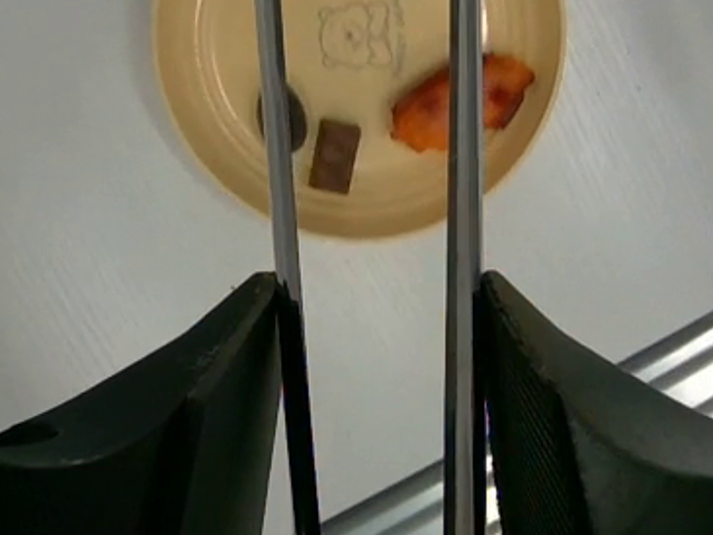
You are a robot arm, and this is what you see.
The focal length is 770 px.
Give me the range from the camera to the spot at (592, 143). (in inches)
16.0 inches
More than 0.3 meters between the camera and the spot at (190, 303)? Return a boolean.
true
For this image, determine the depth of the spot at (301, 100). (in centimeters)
38.2 centimeters
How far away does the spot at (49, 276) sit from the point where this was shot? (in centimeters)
39.8 centimeters
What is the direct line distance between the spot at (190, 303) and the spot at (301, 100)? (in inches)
4.8 inches
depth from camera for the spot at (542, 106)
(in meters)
0.375 meters
